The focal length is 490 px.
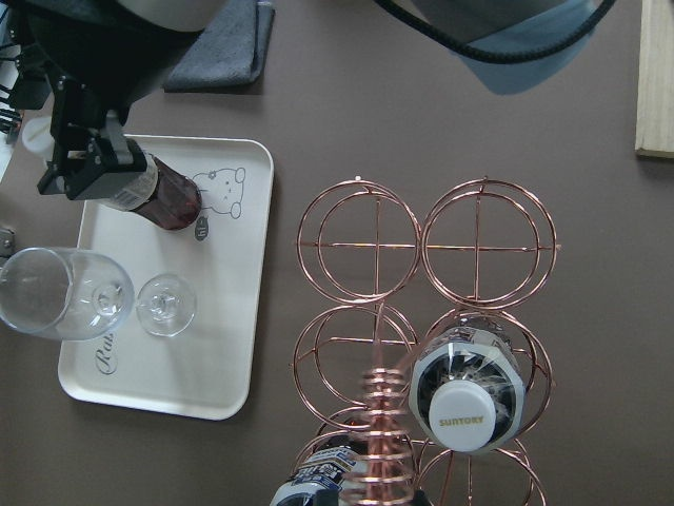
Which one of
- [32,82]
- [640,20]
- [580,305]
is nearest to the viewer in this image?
[32,82]

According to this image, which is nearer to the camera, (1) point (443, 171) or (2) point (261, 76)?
(1) point (443, 171)

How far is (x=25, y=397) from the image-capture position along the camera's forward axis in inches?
21.83

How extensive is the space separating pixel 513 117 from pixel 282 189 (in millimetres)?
258

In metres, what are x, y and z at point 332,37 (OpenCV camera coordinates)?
(-0.006, -0.251, 0.563)

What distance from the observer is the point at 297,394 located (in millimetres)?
508

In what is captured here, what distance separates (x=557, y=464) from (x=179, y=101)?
0.56 metres

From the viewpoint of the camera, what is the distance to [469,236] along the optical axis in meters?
0.51

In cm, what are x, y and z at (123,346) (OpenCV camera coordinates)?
(-23.7, 10.0, 54.4)

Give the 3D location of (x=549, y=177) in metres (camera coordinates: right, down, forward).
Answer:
(0.216, -0.080, 0.500)

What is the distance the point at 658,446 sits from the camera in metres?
0.45

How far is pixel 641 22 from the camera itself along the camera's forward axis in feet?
1.66

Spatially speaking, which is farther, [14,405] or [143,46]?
[14,405]

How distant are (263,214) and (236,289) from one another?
87 mm

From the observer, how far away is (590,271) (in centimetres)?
48.0

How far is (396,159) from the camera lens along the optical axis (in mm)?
529

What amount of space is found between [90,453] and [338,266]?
13.40 inches

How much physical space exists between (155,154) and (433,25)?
1.340 feet

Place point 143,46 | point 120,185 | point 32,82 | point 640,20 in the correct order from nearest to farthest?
point 143,46, point 120,185, point 32,82, point 640,20

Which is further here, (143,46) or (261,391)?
(261,391)

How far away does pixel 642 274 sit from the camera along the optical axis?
1.549ft

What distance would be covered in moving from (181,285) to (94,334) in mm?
157

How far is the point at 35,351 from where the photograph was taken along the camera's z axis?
56.0 centimetres
